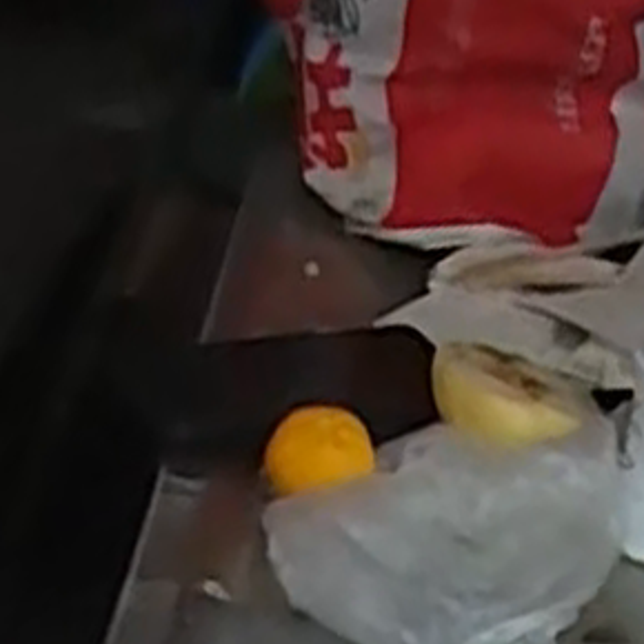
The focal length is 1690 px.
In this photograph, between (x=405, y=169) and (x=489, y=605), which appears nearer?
(x=489, y=605)

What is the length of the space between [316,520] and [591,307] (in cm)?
29.5

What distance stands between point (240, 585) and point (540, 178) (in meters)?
0.43

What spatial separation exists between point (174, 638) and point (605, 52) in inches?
18.06

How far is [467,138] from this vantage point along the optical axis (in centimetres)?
97.7

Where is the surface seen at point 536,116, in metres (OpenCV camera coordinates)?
(0.124, -0.119, 0.980)

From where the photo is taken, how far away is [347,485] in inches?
27.06

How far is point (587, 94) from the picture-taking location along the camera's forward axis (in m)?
0.97

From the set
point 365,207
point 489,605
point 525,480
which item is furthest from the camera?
point 365,207

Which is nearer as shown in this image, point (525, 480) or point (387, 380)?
point (525, 480)

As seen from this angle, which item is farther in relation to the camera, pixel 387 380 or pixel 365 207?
pixel 365 207

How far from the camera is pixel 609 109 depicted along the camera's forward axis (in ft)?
3.23

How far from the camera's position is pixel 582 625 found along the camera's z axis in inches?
24.70

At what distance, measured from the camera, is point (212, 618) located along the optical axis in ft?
2.14

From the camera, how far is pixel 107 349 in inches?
48.66

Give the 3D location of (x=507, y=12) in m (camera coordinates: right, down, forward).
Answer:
(0.103, -0.171, 0.941)

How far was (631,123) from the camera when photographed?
0.99 m

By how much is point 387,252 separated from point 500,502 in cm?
32.5

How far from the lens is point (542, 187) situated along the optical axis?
1.01 meters

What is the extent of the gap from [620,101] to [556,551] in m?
0.41

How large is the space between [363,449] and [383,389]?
0.20 metres

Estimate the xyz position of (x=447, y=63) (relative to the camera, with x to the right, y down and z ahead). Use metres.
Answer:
(0.070, -0.144, 0.947)

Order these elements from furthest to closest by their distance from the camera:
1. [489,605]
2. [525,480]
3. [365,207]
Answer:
[365,207] > [525,480] > [489,605]
